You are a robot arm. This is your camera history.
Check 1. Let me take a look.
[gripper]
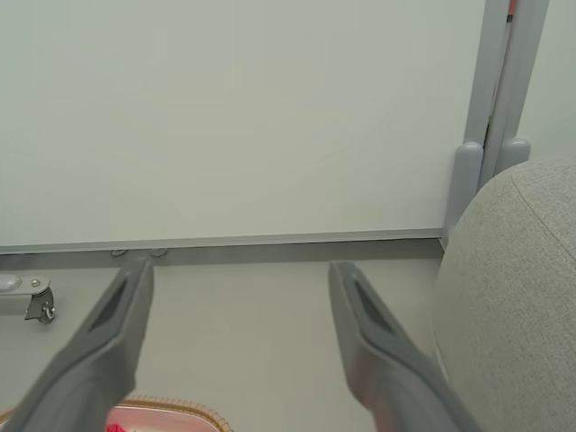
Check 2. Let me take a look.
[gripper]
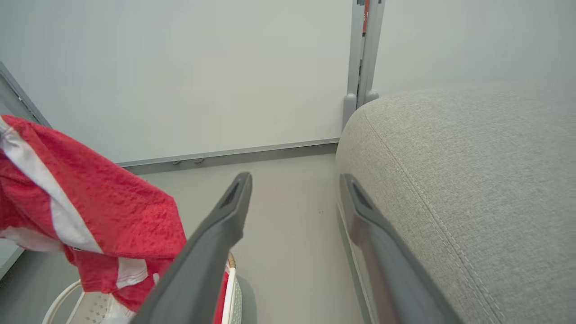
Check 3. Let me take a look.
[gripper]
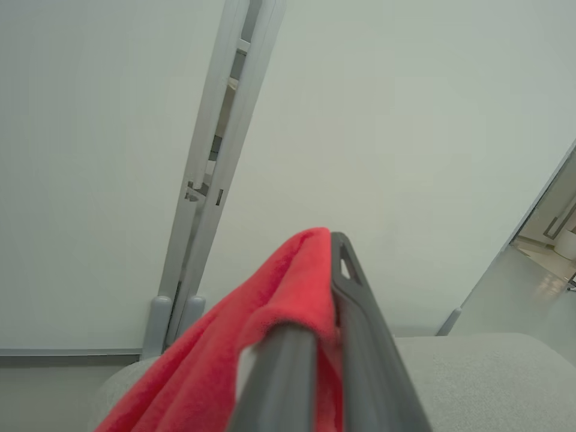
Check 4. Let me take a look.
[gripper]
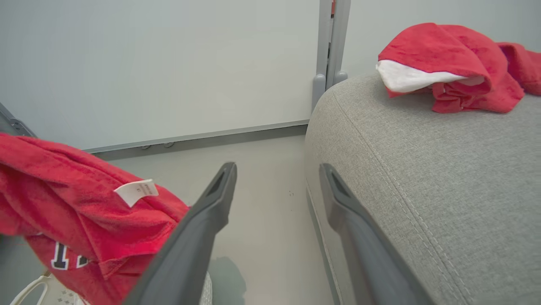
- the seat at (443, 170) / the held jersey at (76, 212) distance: 341 millimetres
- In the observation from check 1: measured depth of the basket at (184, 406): 450 millimetres
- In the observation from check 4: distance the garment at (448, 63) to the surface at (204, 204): 283 millimetres
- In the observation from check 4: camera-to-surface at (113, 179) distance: 187 millimetres
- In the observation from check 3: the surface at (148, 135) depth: 522 millimetres
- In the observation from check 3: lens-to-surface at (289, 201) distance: 656 millimetres
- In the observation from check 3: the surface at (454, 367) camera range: 563 millimetres
